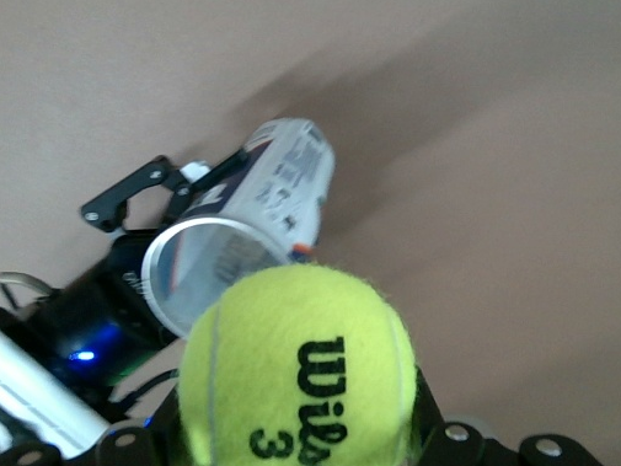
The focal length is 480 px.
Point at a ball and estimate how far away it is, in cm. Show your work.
Pixel: (298, 381)
Endpoints: (178, 383), (416, 383)
Span in the image = 416 - 178 = 238 px
Actual span ≈ 6.3 cm
Distance = focal length × actual span / span in the image = 480 × 6.3 / 238 = 12.7 cm
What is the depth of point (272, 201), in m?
0.26
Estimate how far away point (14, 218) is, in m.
0.46
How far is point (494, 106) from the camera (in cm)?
38.8
